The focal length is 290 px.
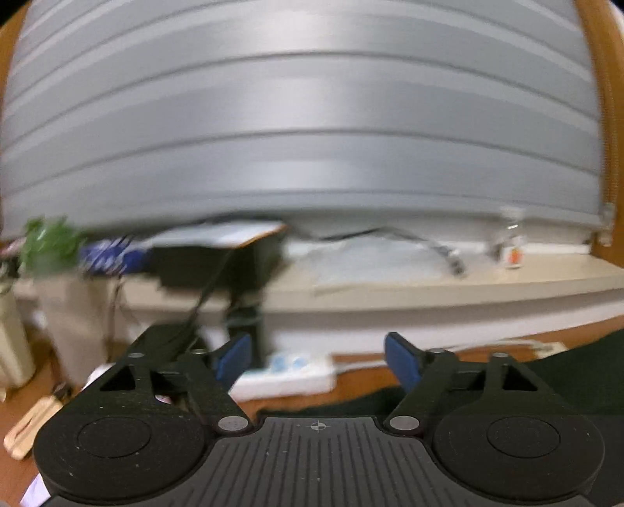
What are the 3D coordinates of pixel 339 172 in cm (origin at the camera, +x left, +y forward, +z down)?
(-2.8, 37.6, -12.4)

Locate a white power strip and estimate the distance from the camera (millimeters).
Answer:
[289,376], 297 millimeters

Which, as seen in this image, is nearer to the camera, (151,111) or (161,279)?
(161,279)

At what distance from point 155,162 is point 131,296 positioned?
0.202m

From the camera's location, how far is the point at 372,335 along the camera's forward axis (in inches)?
14.80

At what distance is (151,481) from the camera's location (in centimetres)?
3.9

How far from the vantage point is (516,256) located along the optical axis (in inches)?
13.97

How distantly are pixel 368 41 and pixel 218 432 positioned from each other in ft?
1.469

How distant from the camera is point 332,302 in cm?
31.7

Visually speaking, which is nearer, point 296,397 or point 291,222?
point 296,397

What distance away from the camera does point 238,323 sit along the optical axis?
0.911 ft

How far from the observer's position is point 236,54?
323 mm

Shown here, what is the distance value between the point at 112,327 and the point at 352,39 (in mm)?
532

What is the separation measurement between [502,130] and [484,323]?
0.984 feet

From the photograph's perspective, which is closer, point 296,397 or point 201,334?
point 296,397

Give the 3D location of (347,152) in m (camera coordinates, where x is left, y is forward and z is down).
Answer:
(-0.039, 0.369, -0.151)

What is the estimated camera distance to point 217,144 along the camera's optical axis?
1.196 ft

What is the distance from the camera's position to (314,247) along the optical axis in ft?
1.314

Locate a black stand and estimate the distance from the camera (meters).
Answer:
(242, 312), 0.288 meters
